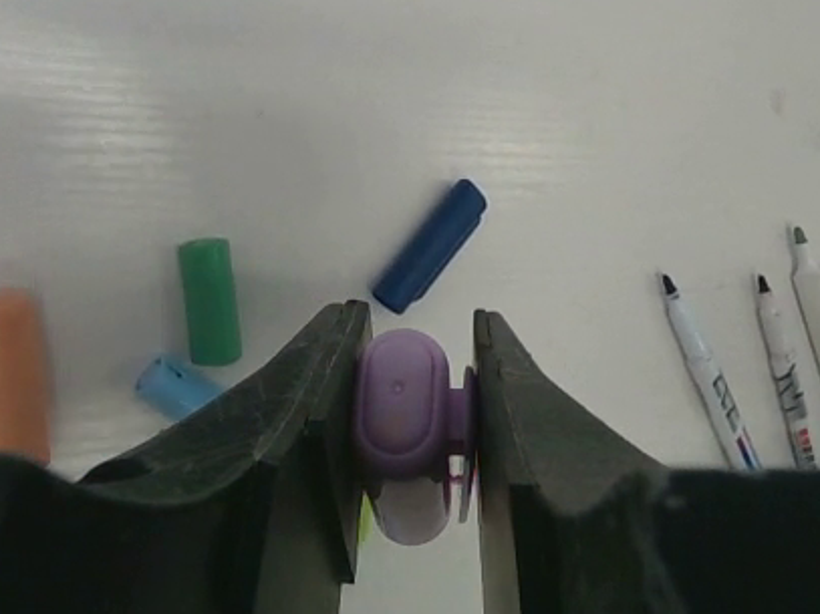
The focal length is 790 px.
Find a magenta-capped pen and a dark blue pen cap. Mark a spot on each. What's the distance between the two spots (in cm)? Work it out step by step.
Magenta-capped pen: at (412, 419), depth: about 11.6 cm
Dark blue pen cap: at (444, 232), depth: about 22.1 cm
Offset across the image: about 2.8 cm
Depth offset = 22.1 - 11.6 = 10.5 cm
Distance = sqrt(offset across the image^2 + depth offset^2) = sqrt(2.8^2 + 10.5^2) = 10.9 cm
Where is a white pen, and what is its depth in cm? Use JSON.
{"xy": [708, 377], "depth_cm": 28.1}
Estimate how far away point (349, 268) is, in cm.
21.7
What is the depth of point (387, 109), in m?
0.219
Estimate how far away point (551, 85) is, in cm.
24.6
